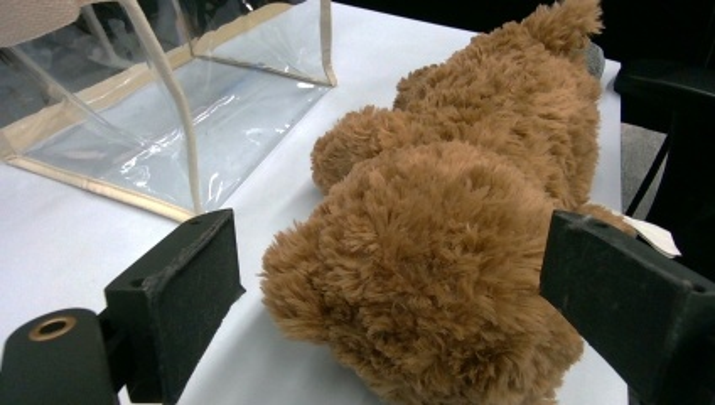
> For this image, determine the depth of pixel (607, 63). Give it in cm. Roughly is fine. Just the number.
50
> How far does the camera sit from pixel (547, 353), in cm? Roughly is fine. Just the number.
12
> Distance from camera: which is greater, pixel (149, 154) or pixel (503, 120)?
pixel (149, 154)
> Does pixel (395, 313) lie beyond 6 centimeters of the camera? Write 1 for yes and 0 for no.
1
